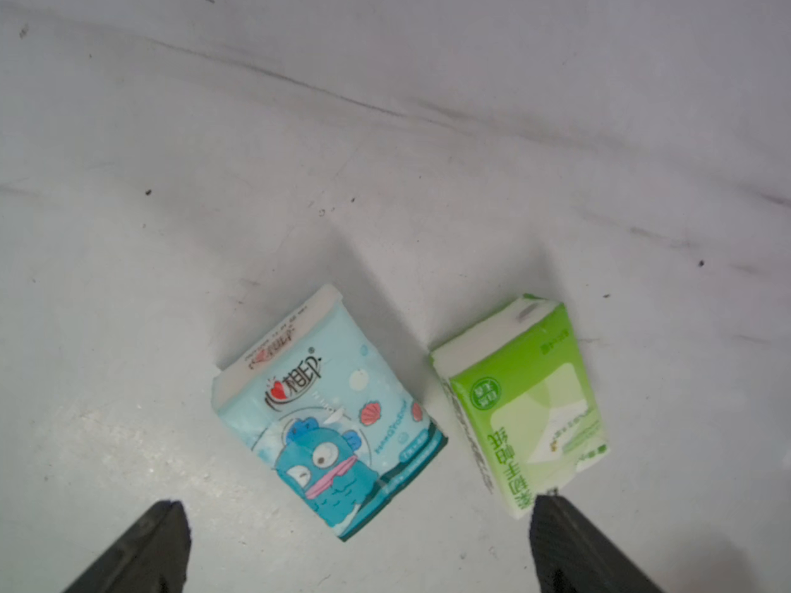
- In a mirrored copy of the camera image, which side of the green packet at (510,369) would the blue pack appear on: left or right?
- right
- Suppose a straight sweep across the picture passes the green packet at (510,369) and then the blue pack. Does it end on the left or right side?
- left
